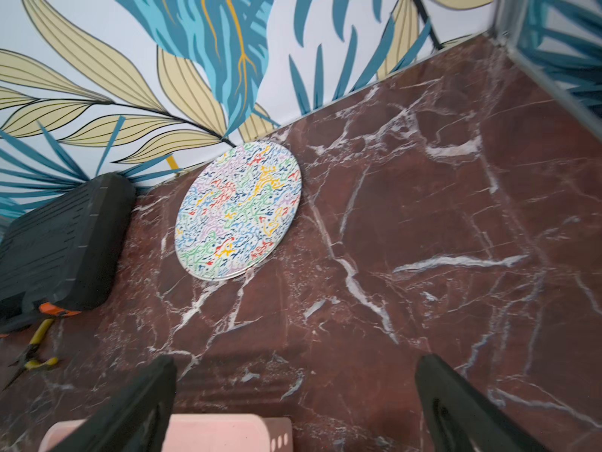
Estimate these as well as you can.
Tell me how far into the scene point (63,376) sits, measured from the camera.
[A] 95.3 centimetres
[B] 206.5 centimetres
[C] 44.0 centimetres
C
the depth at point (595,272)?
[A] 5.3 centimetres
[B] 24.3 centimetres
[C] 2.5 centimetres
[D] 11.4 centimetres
B
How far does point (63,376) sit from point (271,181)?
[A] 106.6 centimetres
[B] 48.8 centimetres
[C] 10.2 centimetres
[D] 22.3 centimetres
B
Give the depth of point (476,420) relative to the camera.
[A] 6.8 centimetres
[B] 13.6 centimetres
A
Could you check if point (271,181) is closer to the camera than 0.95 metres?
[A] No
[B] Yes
B
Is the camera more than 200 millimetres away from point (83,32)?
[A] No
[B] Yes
B
